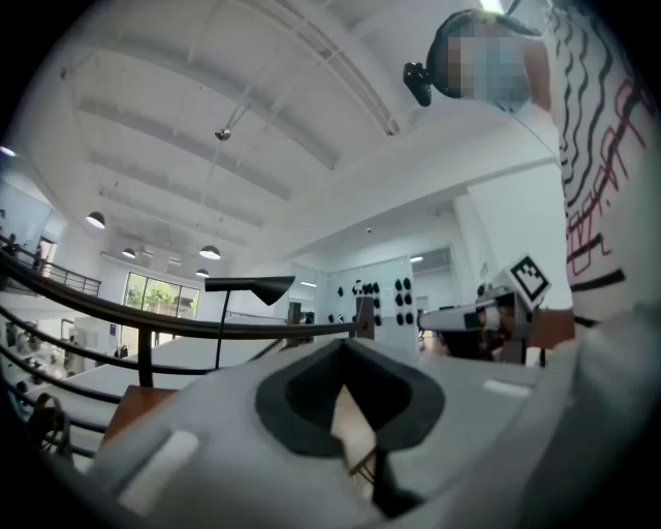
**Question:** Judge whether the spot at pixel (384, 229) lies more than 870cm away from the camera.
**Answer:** No

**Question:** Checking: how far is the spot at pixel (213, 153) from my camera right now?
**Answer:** About 225.8cm

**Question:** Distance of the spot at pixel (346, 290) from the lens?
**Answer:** About 437.9cm

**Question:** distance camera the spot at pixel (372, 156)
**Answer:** About 211.0cm

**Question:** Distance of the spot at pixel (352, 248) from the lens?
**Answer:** About 450.8cm

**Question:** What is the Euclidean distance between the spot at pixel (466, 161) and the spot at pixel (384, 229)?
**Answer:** About 288.4cm

